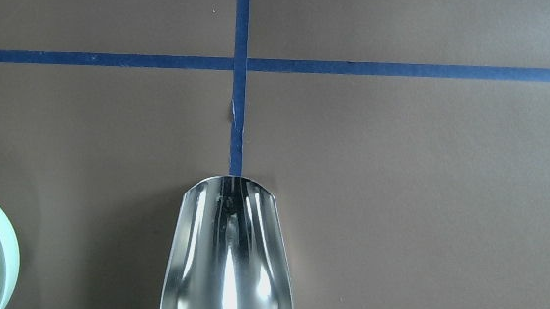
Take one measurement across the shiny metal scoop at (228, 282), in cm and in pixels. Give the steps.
Real span ≈ 9.5 cm
Opposite edges: (167, 271), (290, 293)
Span in the image = √((290 − 167)² + (293 − 271)²) = 125 px
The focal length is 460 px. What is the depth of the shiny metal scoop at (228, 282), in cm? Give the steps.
Depth = focal length × real span ÷ span in the image = 460 × 9.5 ÷ 125 = 35.0 cm
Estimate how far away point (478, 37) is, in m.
0.360
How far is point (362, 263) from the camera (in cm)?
36.8
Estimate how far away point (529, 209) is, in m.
0.363
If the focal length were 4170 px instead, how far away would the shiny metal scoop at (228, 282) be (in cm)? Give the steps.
Depth = focal length × real span ÷ span in the image = 4170 × 9.5 ÷ 125 = 316.9 cm
